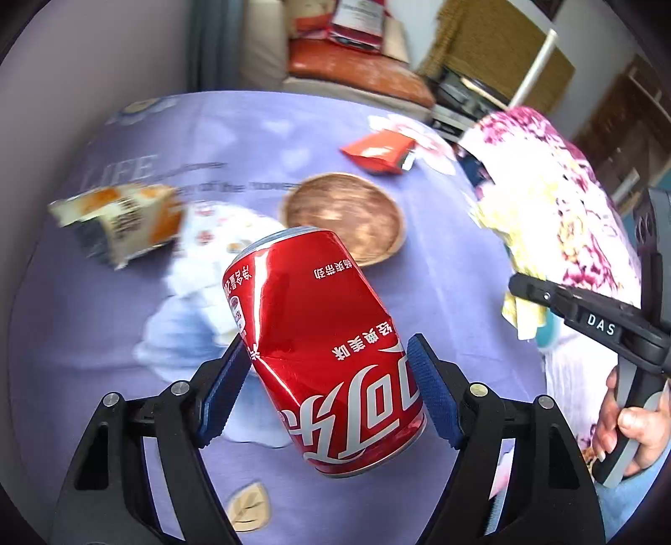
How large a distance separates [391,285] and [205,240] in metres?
0.162

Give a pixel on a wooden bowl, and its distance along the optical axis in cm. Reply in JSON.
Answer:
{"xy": [344, 218], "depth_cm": 24.2}

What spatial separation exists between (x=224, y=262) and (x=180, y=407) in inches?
5.25

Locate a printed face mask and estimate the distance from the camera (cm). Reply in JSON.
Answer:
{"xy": [210, 247], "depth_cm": 18.3}

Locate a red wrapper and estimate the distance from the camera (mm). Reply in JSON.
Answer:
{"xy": [378, 151], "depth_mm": 271}

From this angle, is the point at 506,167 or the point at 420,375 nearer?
the point at 420,375

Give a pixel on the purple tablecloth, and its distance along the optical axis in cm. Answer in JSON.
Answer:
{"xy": [440, 285], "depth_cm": 24.0}

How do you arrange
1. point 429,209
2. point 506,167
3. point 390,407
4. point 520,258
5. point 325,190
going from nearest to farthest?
point 390,407 < point 520,258 < point 325,190 < point 429,209 < point 506,167

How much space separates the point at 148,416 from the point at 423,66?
177.4 centimetres

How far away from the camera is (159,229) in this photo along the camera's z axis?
15.4 centimetres

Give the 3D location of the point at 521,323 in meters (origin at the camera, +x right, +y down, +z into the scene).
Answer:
(0.156, 0.041, 0.163)

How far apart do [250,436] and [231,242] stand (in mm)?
144

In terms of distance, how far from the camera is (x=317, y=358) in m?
0.087

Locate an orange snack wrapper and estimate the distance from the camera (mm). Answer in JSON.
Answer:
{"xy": [122, 222], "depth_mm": 119}

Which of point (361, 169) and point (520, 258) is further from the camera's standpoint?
point (361, 169)

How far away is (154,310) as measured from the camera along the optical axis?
0.159 m

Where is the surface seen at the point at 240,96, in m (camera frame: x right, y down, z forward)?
(-0.138, -0.275, 0.316)

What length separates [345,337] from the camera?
3.60 inches

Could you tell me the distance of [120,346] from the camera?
0.138m

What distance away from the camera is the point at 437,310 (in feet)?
0.740

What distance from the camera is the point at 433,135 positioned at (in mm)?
398

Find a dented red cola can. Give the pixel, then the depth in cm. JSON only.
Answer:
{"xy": [323, 348], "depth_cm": 8.8}

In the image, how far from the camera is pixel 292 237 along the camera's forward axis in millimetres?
98
